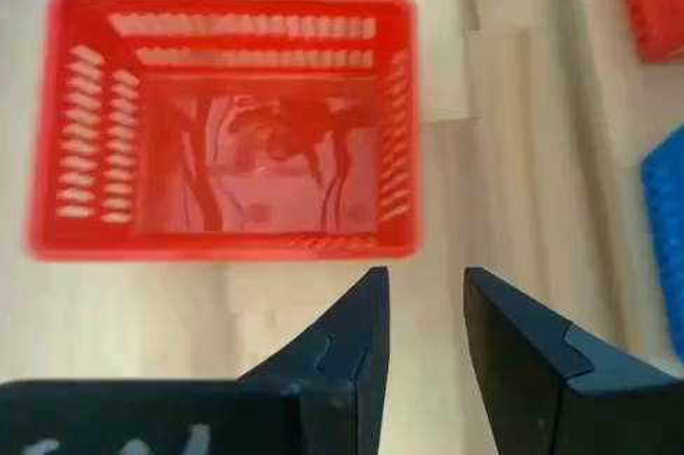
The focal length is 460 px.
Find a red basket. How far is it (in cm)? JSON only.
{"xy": [224, 133], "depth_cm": 23.6}
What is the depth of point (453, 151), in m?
0.243
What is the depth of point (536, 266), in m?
0.237
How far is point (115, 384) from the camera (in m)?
0.035
